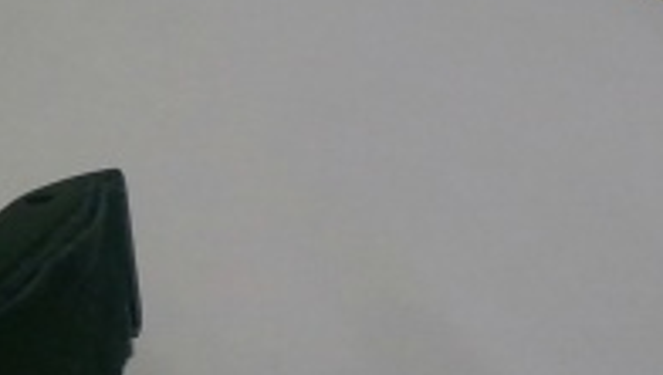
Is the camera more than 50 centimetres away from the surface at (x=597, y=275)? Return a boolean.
False
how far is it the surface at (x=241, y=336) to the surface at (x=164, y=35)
Roughly 12.7 centimetres
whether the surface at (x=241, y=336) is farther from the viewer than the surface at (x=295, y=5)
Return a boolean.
False
